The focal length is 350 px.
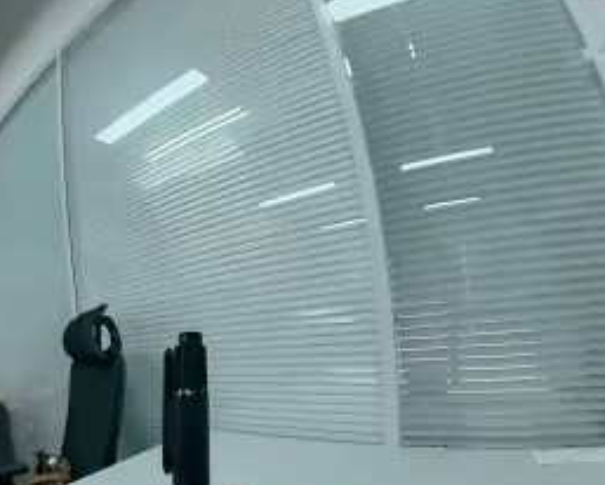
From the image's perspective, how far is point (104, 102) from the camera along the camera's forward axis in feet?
4.03

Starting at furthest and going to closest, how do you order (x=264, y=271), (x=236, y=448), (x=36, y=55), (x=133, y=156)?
1. (x=36, y=55)
2. (x=133, y=156)
3. (x=264, y=271)
4. (x=236, y=448)

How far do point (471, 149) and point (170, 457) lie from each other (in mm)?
817

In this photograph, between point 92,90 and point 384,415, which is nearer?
point 384,415

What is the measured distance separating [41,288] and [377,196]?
1.42 m

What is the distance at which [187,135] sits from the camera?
1.05 metres

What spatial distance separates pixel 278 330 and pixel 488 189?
0.55 meters

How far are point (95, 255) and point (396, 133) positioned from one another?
3.415 ft

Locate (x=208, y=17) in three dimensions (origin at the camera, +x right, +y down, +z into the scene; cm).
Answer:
(-24.8, -72.1, 107.0)

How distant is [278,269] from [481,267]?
441 millimetres

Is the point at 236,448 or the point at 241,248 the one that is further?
the point at 241,248

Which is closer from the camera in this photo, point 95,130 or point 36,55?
point 95,130

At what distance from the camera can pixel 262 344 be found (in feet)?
2.86

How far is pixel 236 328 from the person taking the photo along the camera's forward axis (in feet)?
2.97

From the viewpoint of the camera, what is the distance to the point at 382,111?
0.84m

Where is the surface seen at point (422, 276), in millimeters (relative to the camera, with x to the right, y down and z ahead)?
(249, 64, 765)

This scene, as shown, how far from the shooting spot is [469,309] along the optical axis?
0.72 metres

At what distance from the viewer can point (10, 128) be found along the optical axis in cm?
157.8

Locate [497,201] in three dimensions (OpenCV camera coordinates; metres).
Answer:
(0.388, -0.092, 0.732)

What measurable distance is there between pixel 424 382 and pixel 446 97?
1.948 ft

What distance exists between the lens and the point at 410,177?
0.80 meters

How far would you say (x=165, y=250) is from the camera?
1.03 m

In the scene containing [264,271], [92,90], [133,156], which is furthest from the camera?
[92,90]
